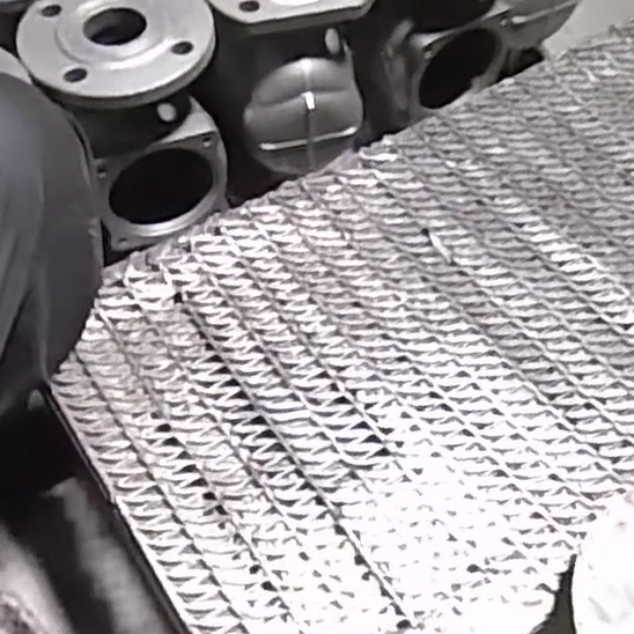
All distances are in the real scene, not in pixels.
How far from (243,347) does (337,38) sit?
0.316 meters

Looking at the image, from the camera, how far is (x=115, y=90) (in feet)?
2.173

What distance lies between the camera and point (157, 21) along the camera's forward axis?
0.686 meters

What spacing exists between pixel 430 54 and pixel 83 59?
34.1 centimetres

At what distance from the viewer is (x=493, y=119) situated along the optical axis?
2.462ft

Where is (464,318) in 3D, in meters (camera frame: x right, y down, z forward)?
(0.113, 0.001, 0.638)

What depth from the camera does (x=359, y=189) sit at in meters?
0.702

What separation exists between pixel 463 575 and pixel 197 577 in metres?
0.167

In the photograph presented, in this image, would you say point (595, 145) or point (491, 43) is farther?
point (491, 43)

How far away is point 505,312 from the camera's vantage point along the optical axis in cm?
64.0

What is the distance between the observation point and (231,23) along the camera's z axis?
0.714m

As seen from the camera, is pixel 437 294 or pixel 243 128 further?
pixel 243 128

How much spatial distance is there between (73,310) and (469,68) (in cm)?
56.3

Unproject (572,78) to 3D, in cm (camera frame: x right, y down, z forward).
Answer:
(23.4, -21.9, 77.0)

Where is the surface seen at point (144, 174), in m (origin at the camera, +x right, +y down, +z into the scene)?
(-0.158, -0.130, 0.766)

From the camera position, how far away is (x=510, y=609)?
1.667 feet

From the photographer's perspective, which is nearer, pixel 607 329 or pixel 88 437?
pixel 88 437

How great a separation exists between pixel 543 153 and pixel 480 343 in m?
0.206

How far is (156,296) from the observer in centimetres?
64.0

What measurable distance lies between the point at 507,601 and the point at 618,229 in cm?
32.7

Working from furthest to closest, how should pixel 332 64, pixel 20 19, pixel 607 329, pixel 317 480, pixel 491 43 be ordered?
pixel 491 43
pixel 332 64
pixel 20 19
pixel 607 329
pixel 317 480

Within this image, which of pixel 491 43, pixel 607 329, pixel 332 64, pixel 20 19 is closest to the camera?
pixel 607 329

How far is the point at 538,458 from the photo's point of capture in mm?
571
